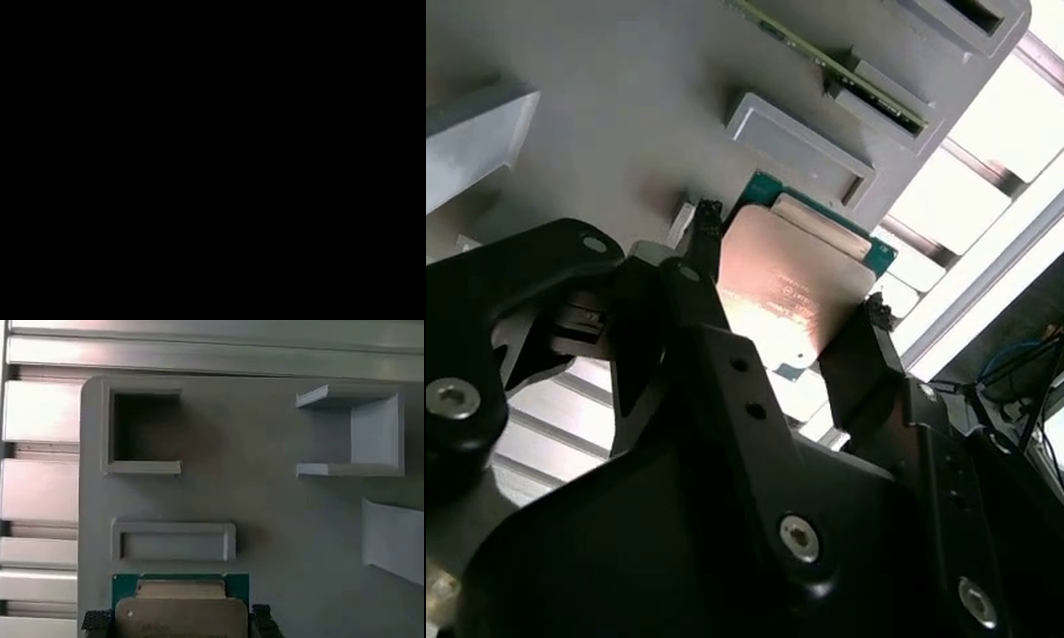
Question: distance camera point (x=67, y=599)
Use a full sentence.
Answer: The distance between the lens and point (x=67, y=599) is 23 cm.

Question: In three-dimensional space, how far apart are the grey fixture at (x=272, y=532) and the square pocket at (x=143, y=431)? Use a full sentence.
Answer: The real-world distance between the grey fixture at (x=272, y=532) and the square pocket at (x=143, y=431) is approximately 8 cm.

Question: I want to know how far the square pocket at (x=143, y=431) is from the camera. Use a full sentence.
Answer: The camera is separated from the square pocket at (x=143, y=431) by 23 cm.

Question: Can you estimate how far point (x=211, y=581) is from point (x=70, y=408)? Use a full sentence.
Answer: The distance of point (x=70, y=408) from point (x=211, y=581) is about 12 cm.

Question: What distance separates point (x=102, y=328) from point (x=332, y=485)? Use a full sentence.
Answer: The segment joining point (x=102, y=328) and point (x=332, y=485) has a length of 14 cm.

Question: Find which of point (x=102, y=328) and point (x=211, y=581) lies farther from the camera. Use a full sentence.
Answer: Between point (x=102, y=328) and point (x=211, y=581), the greater distance from the camera belongs to point (x=102, y=328).

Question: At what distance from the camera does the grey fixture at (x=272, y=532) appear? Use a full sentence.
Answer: The distance between the lens and the grey fixture at (x=272, y=532) is 24 cm.

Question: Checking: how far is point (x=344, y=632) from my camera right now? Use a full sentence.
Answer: The camera sees point (x=344, y=632) at a depth of 25 cm.

